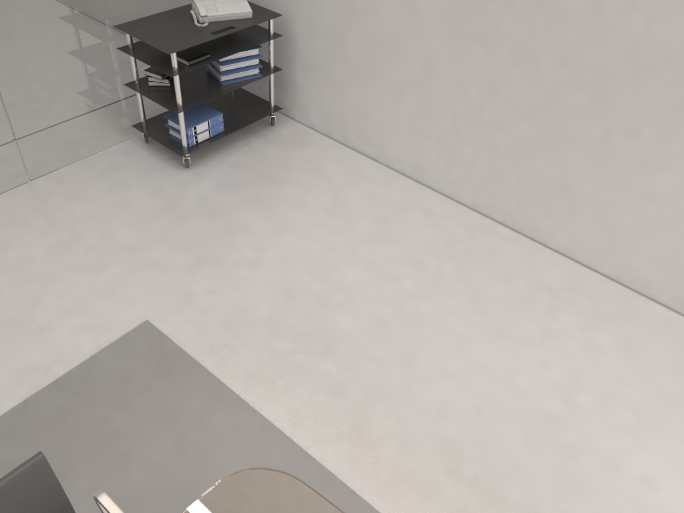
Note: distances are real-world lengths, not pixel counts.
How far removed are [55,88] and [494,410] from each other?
10.7 ft

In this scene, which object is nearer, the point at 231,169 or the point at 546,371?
the point at 546,371

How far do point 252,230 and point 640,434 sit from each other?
241 cm

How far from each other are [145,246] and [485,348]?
205cm

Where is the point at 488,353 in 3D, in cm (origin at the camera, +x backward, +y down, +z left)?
(-312, 51, -77)

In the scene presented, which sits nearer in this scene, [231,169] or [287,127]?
[231,169]

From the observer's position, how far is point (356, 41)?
13.1 ft

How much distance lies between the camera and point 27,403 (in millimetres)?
2708

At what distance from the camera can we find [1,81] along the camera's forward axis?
349 cm

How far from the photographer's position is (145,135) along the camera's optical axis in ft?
14.2

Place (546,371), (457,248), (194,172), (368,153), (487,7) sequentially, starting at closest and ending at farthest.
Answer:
(546,371)
(487,7)
(457,248)
(194,172)
(368,153)

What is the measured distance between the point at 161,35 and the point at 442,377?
106 inches

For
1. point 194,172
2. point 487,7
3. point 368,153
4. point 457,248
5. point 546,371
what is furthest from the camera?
point 368,153

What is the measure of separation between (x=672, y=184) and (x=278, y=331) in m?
2.21

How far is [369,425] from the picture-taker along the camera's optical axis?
2751 mm

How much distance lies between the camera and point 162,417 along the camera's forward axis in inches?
106

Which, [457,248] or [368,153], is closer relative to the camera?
[457,248]

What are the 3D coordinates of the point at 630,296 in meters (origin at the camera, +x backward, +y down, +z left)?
(-3.52, 0.24, -1.71)

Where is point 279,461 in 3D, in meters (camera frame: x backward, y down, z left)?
(-2.58, 0.89, 0.27)

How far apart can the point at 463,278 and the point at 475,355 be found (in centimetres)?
57

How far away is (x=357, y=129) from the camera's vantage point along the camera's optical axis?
4383mm

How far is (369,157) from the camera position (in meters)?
4.43

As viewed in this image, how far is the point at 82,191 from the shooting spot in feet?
12.8
